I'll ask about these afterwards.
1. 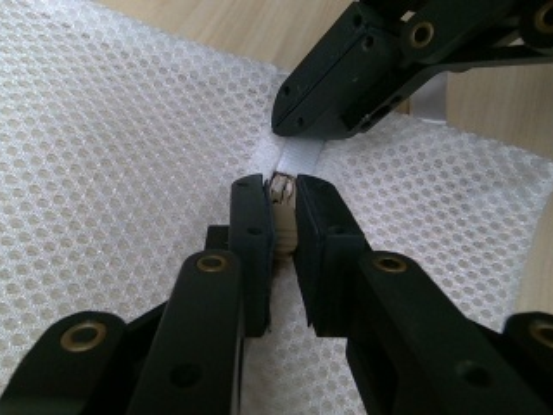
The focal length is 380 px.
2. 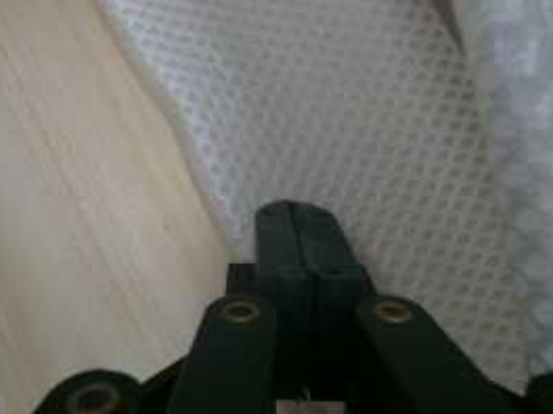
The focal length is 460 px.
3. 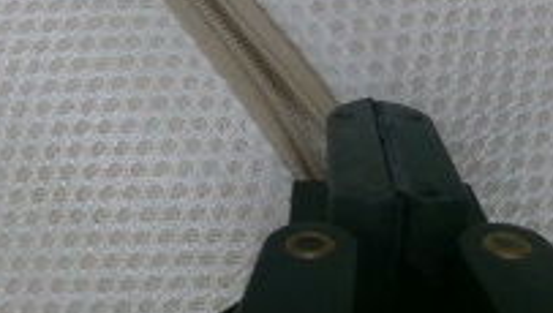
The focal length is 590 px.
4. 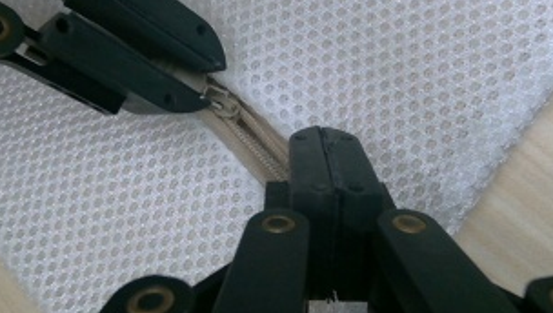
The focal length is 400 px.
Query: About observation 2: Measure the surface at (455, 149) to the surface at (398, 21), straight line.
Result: 3.6 cm
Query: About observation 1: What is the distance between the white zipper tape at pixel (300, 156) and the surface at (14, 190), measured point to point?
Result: 8.5 cm
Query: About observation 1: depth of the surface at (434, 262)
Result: 11.8 cm
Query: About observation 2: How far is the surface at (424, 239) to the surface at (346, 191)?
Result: 2.2 cm
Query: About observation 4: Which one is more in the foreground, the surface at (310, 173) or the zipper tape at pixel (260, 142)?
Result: the surface at (310, 173)
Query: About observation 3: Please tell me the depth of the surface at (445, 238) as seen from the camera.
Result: 7.4 cm
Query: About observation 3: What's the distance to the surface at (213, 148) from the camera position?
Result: 11.4 cm
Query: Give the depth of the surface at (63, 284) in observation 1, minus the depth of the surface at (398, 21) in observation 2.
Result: -2.1 cm
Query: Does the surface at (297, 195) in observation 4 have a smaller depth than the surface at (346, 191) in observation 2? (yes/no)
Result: yes
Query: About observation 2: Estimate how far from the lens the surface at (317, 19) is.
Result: 11.9 cm
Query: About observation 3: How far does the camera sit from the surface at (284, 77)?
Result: 11.4 cm
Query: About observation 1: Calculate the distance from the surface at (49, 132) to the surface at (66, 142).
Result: 0.6 cm
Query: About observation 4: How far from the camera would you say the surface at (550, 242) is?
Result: 10.0 cm
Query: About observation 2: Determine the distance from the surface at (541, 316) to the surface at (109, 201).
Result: 10.1 cm
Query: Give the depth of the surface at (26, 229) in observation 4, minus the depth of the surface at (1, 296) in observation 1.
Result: 3.3 cm
